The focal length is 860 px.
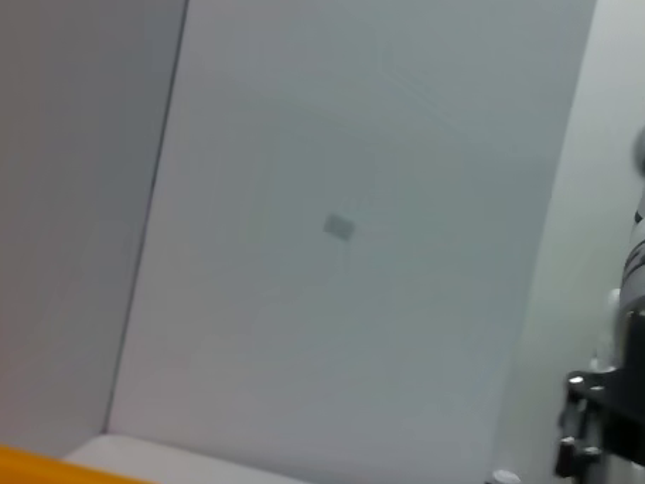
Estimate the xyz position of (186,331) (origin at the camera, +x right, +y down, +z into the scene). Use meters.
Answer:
(-0.139, 0.092, 0.892)

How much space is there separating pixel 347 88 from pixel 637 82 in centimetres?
187.5

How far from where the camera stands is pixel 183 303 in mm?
889

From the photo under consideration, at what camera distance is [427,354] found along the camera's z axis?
2.835 feet

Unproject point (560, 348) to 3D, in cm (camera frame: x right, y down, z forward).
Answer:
(73.4, 33.0, 264.1)

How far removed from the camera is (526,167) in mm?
836

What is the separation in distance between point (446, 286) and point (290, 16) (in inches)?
12.20

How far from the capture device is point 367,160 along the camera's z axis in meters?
0.855

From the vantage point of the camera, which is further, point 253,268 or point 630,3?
point 630,3

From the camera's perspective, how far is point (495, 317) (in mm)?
852

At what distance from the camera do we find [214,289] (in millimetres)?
884

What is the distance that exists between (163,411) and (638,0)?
2086mm

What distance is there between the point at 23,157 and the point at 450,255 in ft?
1.349

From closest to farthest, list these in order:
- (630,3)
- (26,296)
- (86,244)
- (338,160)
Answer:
(26,296), (86,244), (338,160), (630,3)

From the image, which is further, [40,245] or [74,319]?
[74,319]

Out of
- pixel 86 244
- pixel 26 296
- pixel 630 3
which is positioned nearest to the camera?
pixel 26 296

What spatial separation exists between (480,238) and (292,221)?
18.9 cm

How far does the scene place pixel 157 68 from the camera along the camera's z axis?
2.741 ft

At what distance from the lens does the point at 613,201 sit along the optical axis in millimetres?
2511

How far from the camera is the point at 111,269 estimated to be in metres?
0.834

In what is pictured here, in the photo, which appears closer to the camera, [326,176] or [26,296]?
[26,296]

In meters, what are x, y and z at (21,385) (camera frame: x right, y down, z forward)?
(-0.245, 0.117, 0.724)

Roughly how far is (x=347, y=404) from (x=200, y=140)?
30.5cm
